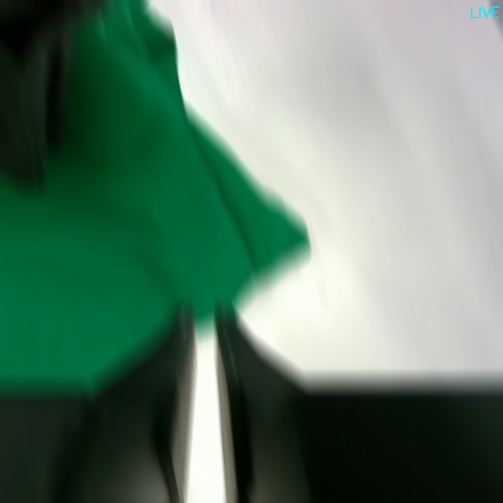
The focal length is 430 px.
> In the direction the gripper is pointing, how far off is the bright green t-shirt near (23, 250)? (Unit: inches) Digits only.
1.8
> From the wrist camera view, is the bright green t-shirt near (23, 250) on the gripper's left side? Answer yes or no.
Yes.
